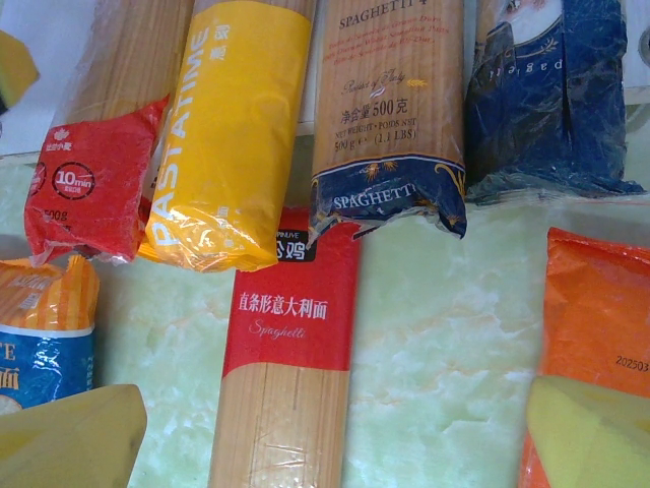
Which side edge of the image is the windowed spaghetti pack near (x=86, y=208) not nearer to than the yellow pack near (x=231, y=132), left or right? right
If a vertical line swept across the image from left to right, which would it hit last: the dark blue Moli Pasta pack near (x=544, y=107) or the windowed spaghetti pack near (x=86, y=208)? the dark blue Moli Pasta pack
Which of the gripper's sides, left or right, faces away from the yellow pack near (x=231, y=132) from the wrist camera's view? right
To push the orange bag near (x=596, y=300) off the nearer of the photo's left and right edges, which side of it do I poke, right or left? left
